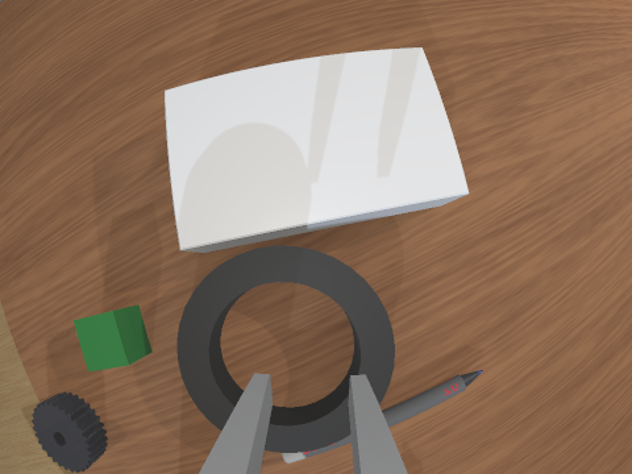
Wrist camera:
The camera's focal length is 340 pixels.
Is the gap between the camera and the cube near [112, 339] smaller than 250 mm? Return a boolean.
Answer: true
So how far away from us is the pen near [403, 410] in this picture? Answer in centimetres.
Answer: 16.9 cm
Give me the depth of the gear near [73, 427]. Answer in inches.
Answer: 5.9 in
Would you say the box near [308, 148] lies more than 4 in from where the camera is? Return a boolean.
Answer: true
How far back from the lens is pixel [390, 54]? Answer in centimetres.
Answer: 15.5 cm
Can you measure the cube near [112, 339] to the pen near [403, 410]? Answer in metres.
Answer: 0.165 m
